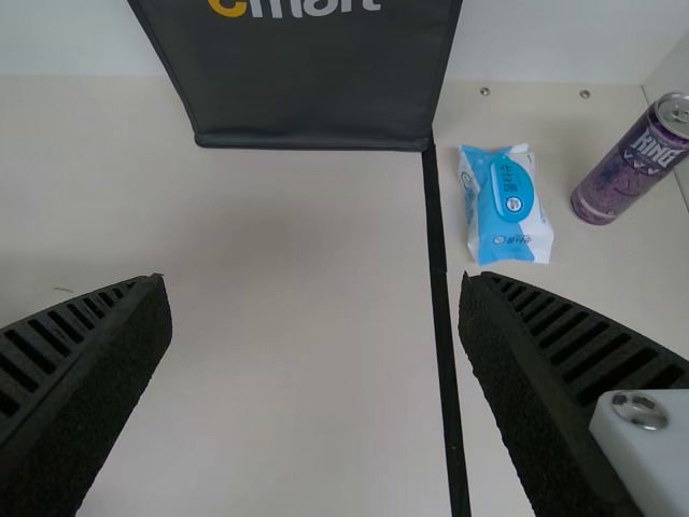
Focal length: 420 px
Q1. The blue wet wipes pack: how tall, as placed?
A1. Its top is 5.8 centimetres up.

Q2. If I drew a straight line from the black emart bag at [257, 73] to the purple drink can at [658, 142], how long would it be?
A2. Around 38.5 centimetres.

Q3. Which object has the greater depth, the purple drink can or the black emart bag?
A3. I think the black emart bag.

